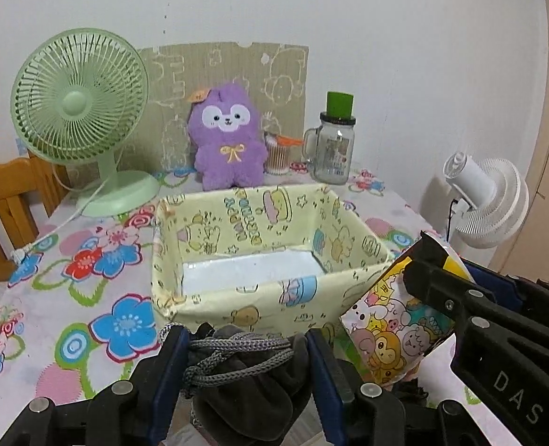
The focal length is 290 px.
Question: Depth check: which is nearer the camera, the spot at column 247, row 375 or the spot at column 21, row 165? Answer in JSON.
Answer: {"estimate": "spot at column 247, row 375"}

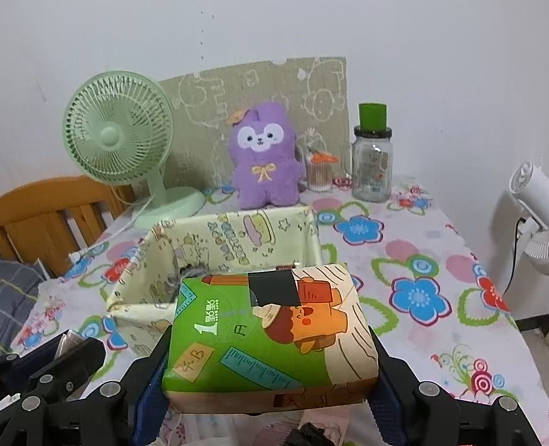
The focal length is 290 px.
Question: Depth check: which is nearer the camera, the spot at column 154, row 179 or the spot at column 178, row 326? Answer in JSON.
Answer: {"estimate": "spot at column 178, row 326"}

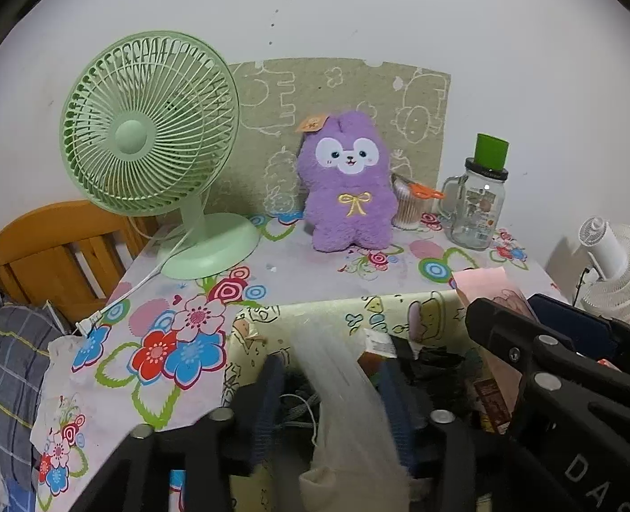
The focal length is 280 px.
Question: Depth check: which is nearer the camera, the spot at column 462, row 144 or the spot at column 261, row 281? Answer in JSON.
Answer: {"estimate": "spot at column 261, row 281"}

